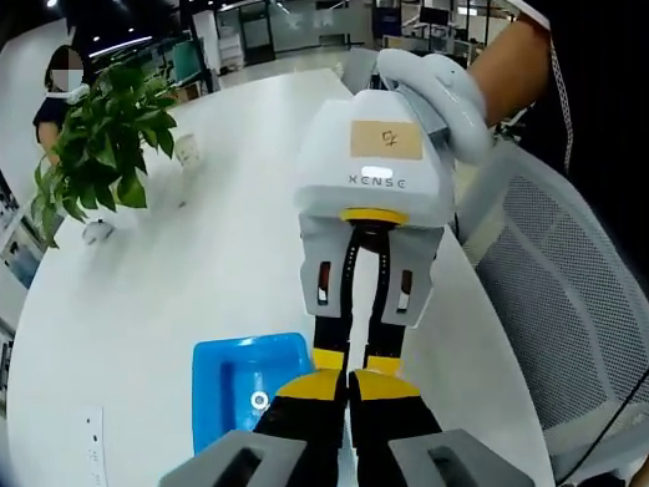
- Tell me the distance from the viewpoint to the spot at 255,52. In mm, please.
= 4785
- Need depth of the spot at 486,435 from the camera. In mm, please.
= 178
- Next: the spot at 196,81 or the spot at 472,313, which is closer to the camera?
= spot at 472,313
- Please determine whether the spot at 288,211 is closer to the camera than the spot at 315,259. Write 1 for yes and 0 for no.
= 0
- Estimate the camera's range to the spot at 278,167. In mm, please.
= 547
